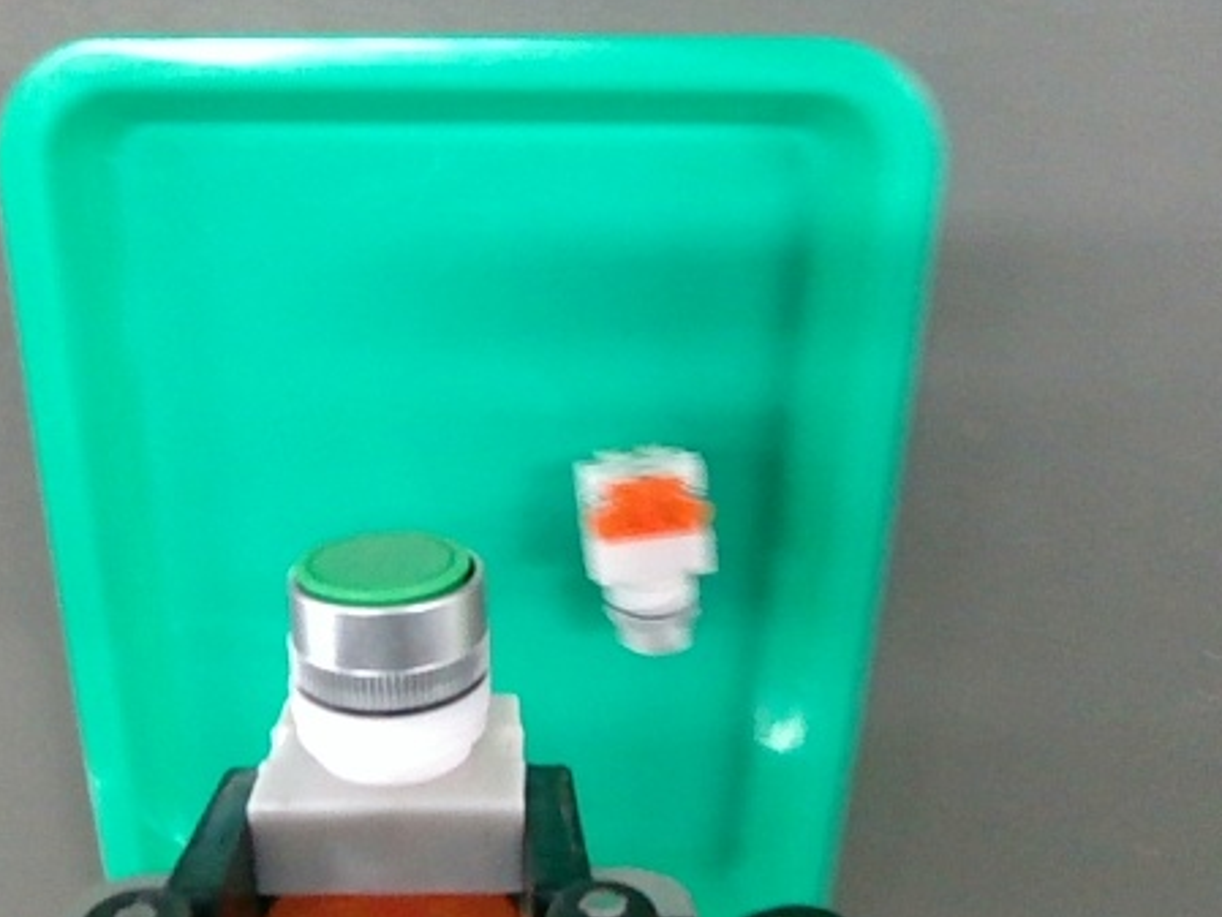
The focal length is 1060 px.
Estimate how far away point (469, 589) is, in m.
0.149
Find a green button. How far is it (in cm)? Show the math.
Location: (393, 570)
Edges: (298, 568), (472, 568)
Apparent size = 472 - 298 = 174 px
Real size ≈ 2.5 cm
Depth = focal length × real size / apparent size = 1060 × 2.5 / 174 = 15.2 cm
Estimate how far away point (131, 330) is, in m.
0.338
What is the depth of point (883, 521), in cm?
32.5
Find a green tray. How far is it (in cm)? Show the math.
Location: (344, 287)
Edges: (42, 482), (896, 482)
Apparent size = 896 - 42 = 854 px
Real size ≈ 26.4 cm
Depth = focal length × real size / apparent size = 1060 × 26.4 / 854 = 32.8 cm
